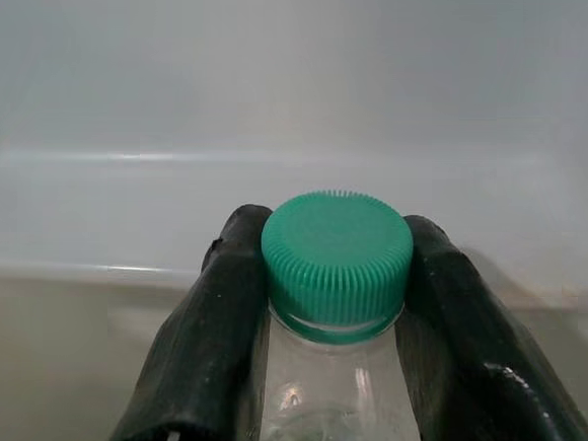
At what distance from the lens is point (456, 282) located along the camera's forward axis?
67 mm

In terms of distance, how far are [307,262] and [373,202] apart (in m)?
0.023

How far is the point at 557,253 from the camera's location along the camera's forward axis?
4.36 inches

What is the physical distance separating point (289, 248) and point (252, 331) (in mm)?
20

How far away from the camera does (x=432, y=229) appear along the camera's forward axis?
86 mm

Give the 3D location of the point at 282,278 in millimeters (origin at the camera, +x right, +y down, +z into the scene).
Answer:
(-2, 11, 76)

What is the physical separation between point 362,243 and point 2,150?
0.171 meters

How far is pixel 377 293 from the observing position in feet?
0.245

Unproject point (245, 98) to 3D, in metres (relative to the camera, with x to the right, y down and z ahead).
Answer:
(-0.017, -0.044, 0.145)

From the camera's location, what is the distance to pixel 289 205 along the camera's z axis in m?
0.088

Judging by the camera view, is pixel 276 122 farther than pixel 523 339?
Yes

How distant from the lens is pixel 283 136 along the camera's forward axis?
15.0 centimetres

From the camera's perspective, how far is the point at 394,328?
9.0 centimetres

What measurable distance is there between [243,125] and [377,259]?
9.2cm

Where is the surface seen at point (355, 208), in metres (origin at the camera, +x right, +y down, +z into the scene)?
(0.013, -0.003, 0.087)

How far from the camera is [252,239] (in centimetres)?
8.2

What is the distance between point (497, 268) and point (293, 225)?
6.3cm

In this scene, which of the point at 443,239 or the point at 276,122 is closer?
the point at 443,239

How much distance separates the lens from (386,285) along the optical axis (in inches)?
2.96

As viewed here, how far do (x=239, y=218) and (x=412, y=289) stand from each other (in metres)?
0.040
